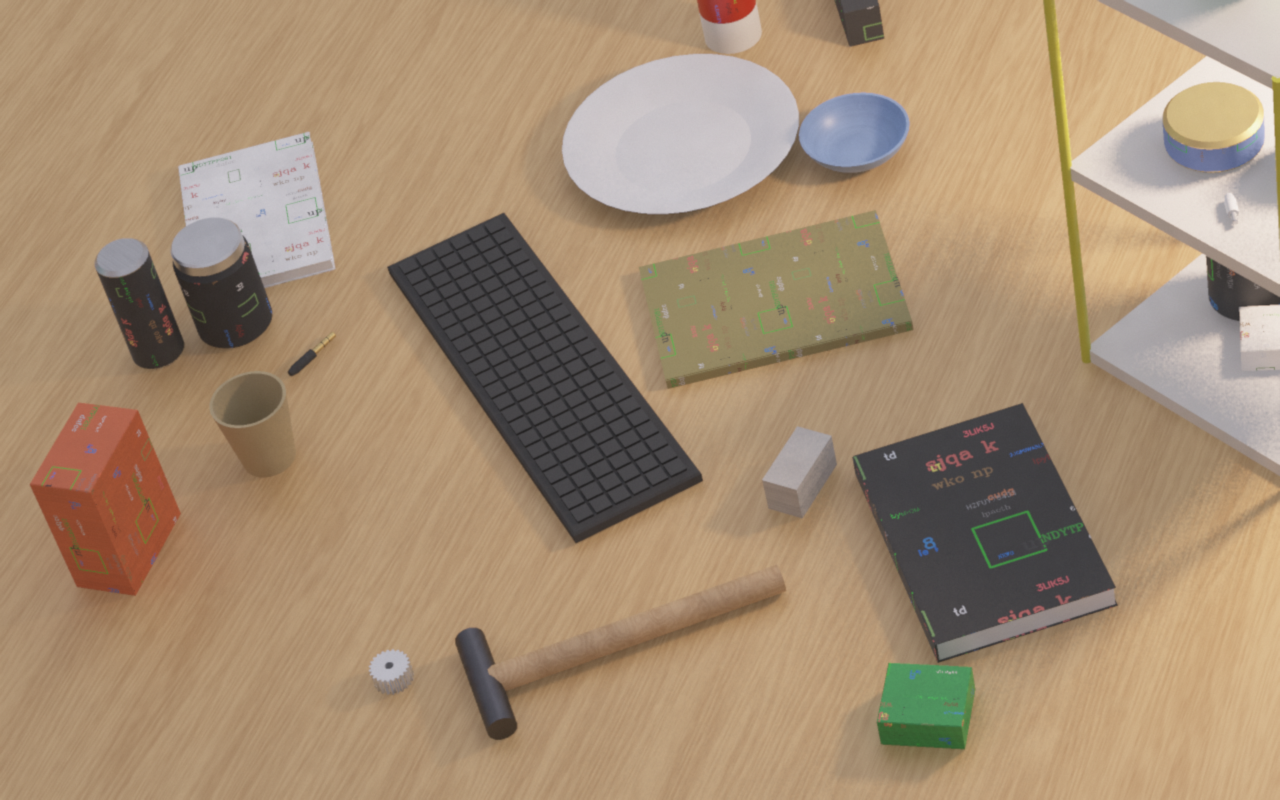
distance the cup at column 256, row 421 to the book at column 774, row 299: 0.5 metres.
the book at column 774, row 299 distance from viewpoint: 3.0 metres.
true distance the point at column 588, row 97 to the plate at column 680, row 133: 0.1 metres.
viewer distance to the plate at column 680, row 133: 3.2 metres.
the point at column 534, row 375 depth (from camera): 3.0 metres.
